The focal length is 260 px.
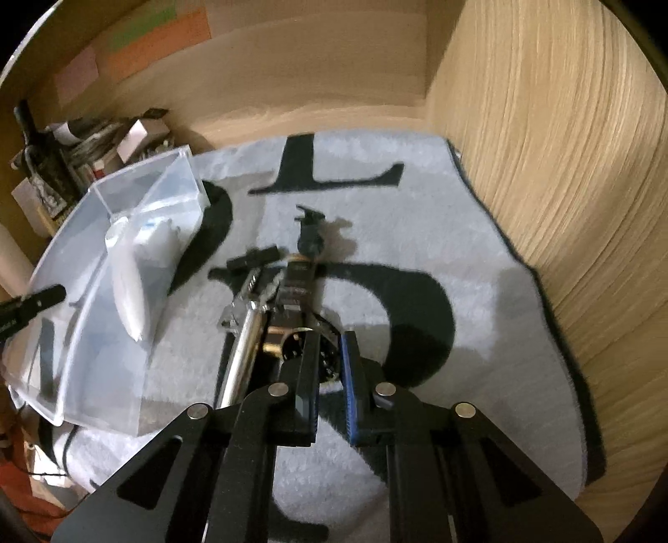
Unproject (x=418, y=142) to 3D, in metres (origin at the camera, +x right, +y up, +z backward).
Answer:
(0.110, 0.161, -0.266)

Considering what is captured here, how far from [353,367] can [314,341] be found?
0.084ft

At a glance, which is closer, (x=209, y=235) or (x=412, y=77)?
(x=209, y=235)

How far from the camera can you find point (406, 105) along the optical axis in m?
0.322

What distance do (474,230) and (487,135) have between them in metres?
0.098

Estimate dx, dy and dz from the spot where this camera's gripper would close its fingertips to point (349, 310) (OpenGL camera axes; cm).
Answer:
(1.3, 1.5, -3.6)

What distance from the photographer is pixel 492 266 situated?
16.9cm

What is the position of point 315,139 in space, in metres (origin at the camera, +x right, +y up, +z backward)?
(-0.016, 0.187, -0.316)

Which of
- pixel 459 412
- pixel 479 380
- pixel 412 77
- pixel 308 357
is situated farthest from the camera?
pixel 412 77

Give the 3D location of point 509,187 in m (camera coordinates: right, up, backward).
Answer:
(0.154, 0.075, -0.167)

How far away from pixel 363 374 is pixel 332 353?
4.4 cm

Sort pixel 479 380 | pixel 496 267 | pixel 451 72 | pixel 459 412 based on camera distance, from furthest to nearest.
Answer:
pixel 451 72 → pixel 496 267 → pixel 479 380 → pixel 459 412

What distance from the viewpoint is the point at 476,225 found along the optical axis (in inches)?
7.84

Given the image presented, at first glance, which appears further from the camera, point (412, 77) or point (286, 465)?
point (412, 77)

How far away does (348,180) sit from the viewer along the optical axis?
0.259 meters

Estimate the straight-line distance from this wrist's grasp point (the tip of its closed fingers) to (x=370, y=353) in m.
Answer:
0.030

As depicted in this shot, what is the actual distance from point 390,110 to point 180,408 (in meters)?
0.442

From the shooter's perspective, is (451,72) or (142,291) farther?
(451,72)

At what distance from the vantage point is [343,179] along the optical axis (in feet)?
0.856

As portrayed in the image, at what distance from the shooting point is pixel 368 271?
7.19 inches

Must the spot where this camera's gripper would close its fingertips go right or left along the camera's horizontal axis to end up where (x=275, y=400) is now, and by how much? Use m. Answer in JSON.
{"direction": "left", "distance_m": 0.017}

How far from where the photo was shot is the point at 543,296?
0.135 metres

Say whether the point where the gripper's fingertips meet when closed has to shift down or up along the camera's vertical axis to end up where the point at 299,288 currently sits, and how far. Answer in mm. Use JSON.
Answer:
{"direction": "up", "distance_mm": 29}

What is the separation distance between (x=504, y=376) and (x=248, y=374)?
154 millimetres

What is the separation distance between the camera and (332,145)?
302 millimetres

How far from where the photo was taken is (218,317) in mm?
171

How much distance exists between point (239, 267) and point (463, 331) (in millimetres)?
168
